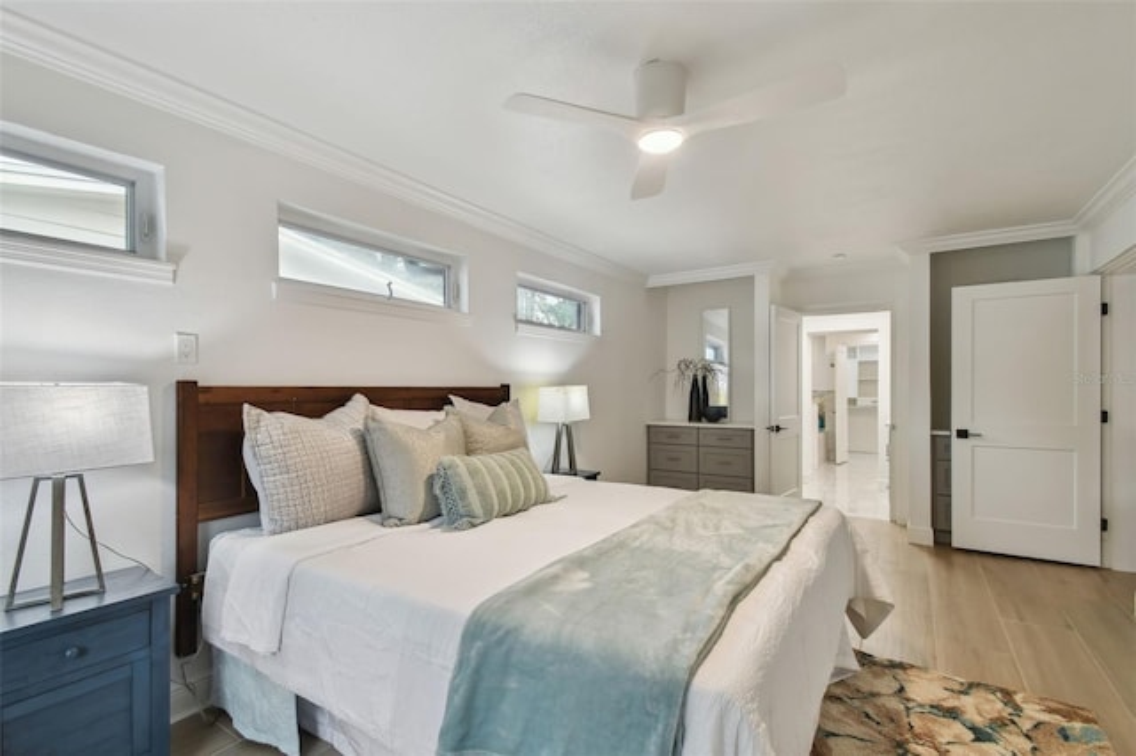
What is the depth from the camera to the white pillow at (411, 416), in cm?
259.9
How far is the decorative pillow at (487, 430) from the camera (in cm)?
264.6
